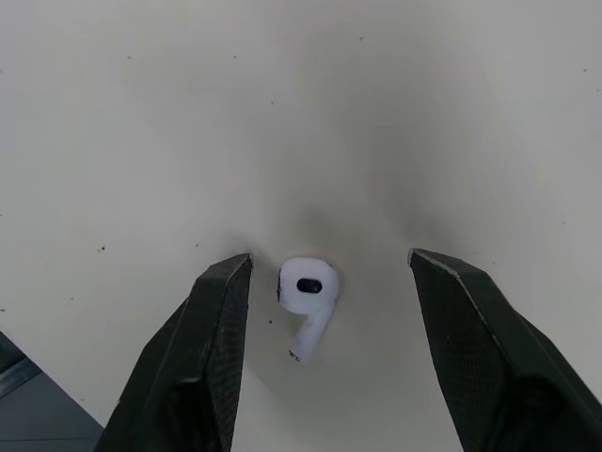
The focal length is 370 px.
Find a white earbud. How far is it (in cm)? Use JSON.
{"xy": [308, 282], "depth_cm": 10.5}
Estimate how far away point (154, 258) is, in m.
0.106
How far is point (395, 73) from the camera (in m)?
0.095
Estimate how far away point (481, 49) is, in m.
0.094
